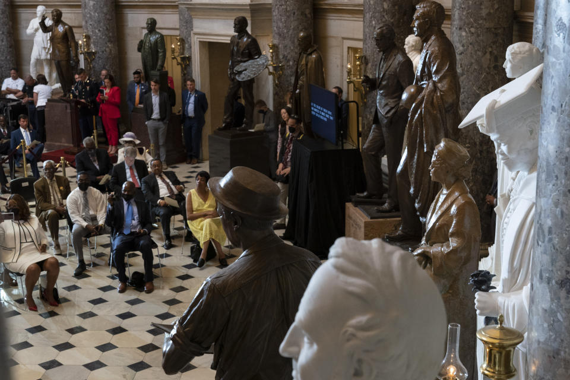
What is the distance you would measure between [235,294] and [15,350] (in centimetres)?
515

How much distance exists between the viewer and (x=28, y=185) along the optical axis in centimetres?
1055

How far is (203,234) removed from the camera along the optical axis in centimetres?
952

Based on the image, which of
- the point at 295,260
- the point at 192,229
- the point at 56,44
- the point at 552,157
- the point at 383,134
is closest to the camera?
the point at 552,157

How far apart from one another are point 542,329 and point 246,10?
40.1ft

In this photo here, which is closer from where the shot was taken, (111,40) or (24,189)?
(24,189)

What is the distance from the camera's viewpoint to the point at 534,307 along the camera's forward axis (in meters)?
2.77

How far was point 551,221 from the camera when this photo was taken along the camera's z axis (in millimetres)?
2590

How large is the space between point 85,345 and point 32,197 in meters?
3.85

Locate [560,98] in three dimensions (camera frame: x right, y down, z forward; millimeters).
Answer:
(908, -301, 2467)

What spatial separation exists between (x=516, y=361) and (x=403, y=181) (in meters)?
3.76

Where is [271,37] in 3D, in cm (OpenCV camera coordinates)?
(-26, -297, 1453)

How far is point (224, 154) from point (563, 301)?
10441mm

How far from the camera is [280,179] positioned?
10602mm

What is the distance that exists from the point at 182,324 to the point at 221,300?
18 cm

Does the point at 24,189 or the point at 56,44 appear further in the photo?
the point at 56,44

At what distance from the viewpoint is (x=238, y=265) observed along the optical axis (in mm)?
3043

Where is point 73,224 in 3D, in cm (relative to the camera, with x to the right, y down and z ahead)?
(-270, 44, 955)

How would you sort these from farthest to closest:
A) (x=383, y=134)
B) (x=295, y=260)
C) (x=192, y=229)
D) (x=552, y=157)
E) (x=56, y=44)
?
1. (x=56, y=44)
2. (x=192, y=229)
3. (x=383, y=134)
4. (x=295, y=260)
5. (x=552, y=157)

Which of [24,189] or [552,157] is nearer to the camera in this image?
[552,157]

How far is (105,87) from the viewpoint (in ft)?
52.7

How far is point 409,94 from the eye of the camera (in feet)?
21.1

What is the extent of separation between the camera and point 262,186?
3.11 meters
